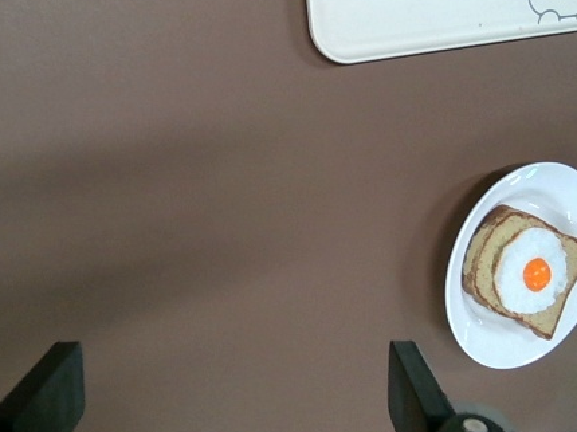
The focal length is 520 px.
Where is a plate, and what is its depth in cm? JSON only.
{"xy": [548, 191], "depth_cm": 54.2}
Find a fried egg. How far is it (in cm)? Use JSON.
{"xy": [532, 262], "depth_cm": 52.6}
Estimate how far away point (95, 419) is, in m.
0.408
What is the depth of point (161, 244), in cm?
40.6
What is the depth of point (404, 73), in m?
0.470
